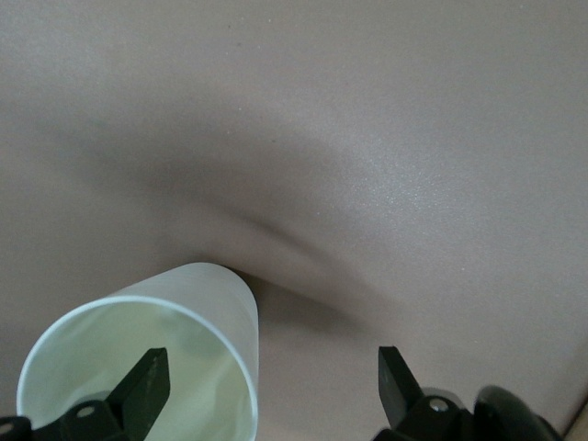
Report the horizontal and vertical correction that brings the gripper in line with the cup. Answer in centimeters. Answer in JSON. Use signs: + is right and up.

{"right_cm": -2.1, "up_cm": 3.8}

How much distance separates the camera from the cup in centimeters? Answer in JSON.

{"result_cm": 11.0}

